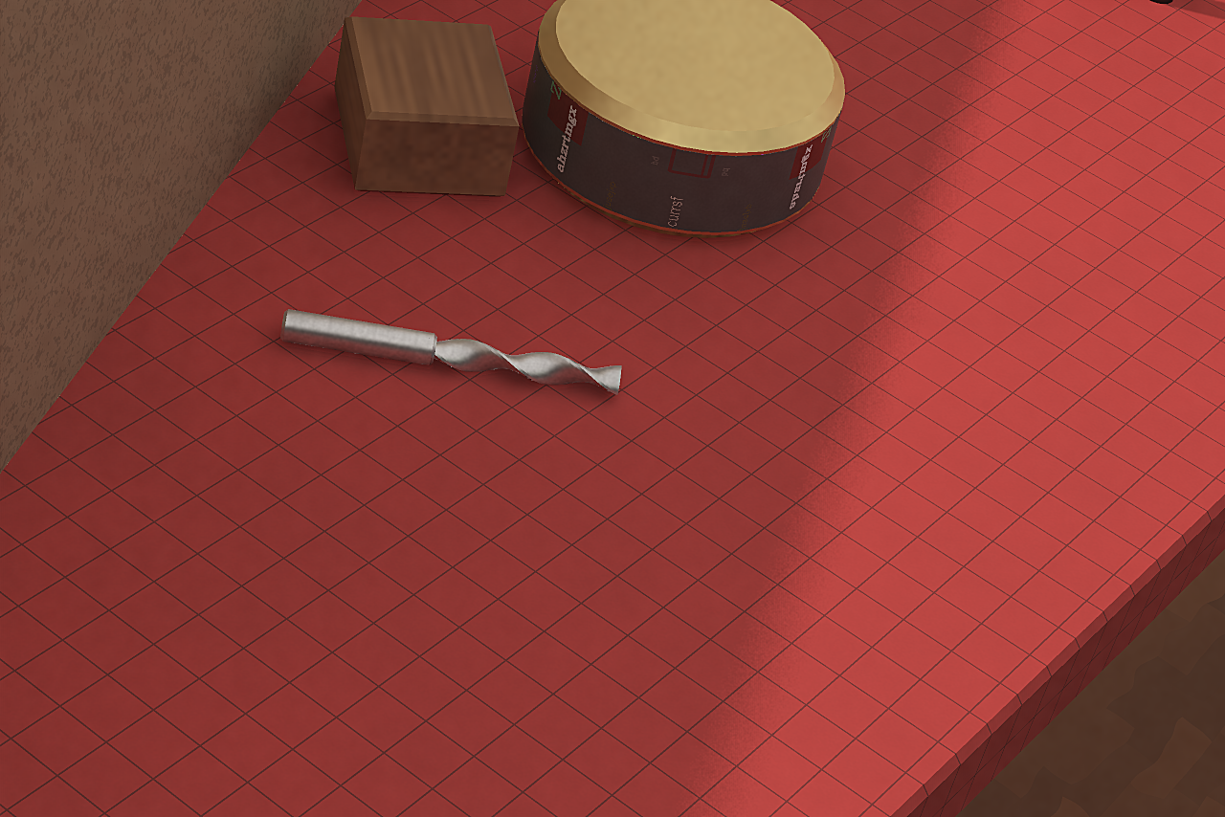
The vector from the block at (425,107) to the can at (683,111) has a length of 67 millimeters.
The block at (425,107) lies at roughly 718 millimeters from the camera.
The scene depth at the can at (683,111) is 723 millimeters.
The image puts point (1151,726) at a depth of 1663 millimeters.
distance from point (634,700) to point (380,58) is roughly 212 millimeters
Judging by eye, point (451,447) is 657 millimeters from the camera.
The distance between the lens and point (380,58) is 732 millimeters.
